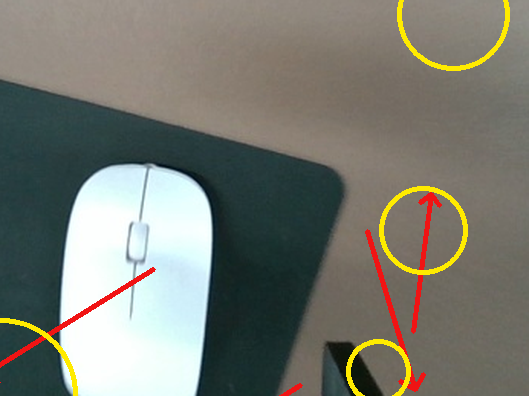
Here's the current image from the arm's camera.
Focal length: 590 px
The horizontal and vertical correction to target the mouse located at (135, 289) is 0.9 centimetres left and 0.4 centimetres up.
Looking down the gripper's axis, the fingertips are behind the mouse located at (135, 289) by 6.2 centimetres.
